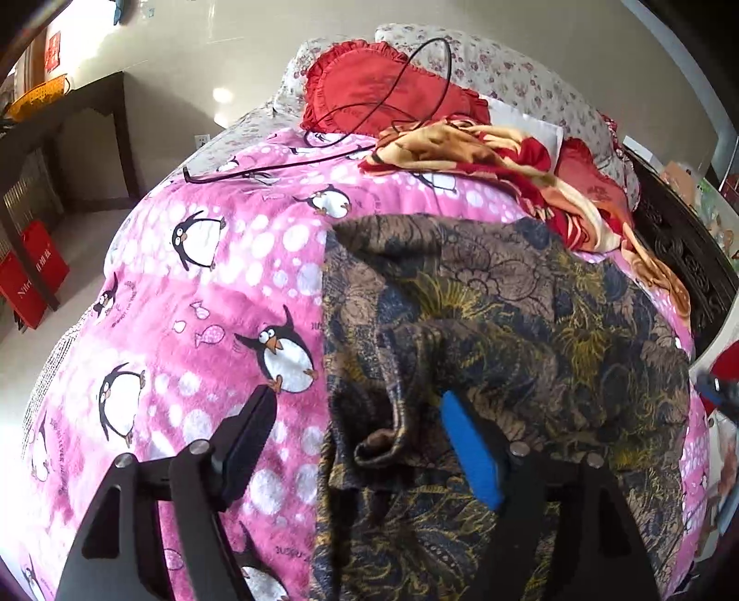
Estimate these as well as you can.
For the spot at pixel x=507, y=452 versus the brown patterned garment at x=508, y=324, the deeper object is the brown patterned garment at x=508, y=324.
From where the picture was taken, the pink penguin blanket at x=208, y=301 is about 175 millimeters away.
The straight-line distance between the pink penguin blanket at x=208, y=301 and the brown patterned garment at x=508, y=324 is 206 millimeters.
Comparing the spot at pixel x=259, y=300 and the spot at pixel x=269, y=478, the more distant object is the spot at pixel x=259, y=300.
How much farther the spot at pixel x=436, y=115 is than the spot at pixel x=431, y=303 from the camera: 306 millimeters.
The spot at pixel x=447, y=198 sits 239 millimeters from the camera.
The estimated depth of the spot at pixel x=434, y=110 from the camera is 475 millimeters.
